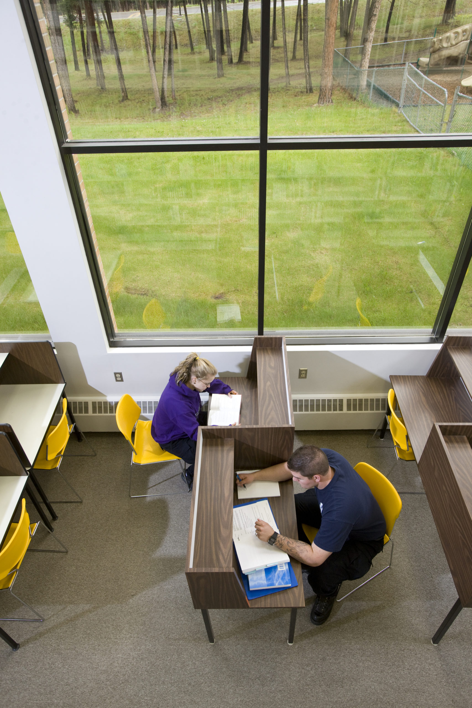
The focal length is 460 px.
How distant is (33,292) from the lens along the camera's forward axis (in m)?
3.77

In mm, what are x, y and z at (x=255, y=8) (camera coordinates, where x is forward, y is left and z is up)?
(2801, -121, 2127)

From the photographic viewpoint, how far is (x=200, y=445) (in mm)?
2822

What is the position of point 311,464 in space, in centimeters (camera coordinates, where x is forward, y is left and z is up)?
(249, -41, -61)

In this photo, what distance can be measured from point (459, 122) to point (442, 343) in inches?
68.3

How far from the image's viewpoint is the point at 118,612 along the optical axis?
3090 mm

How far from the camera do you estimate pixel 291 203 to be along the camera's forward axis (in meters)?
3.45

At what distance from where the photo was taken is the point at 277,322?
13.1ft

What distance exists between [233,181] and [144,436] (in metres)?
2.15

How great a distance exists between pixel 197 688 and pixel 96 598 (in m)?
0.91

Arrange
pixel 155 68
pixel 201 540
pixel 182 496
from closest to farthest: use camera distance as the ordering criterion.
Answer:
pixel 201 540, pixel 155 68, pixel 182 496

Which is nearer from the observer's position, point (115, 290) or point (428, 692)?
point (428, 692)

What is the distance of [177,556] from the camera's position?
11.2 ft

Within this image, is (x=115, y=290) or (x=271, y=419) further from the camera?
(x=115, y=290)

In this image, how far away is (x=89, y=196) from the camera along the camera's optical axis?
3.39 meters

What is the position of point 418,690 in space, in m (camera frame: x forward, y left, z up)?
(2.71, -1.09, -2.00)

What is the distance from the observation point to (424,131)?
125 inches

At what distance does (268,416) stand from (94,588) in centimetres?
173

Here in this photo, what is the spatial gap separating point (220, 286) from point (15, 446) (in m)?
1.94

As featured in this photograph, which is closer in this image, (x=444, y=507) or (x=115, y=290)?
(x=444, y=507)

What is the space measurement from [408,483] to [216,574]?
7.35ft

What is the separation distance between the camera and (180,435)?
11.3ft

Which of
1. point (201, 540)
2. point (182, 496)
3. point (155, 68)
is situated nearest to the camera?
point (201, 540)
